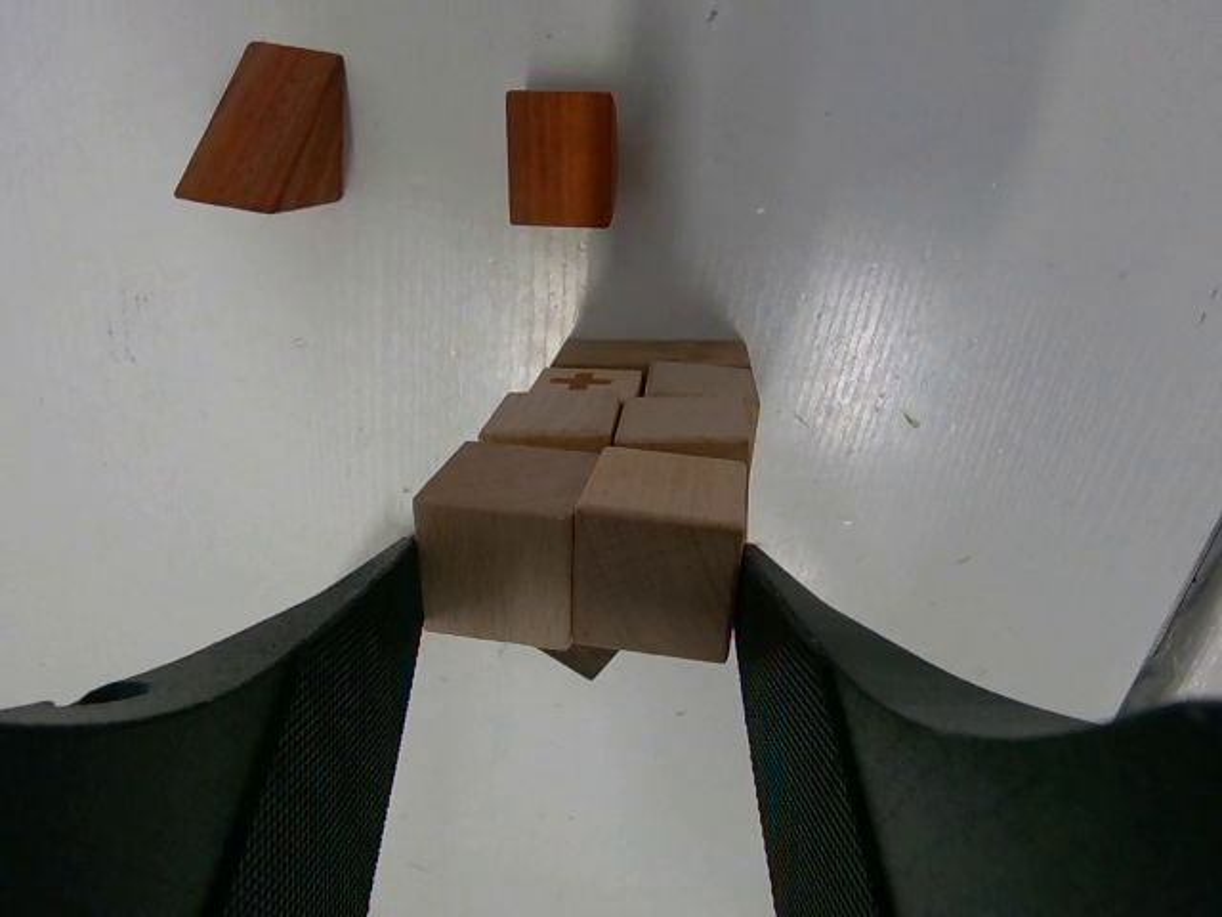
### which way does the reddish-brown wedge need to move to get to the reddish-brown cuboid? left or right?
Right

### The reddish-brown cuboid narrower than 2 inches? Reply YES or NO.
YES

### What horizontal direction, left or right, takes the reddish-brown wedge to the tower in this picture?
Right

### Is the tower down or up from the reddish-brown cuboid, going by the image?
Down

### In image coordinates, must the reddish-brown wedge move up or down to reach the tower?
Down

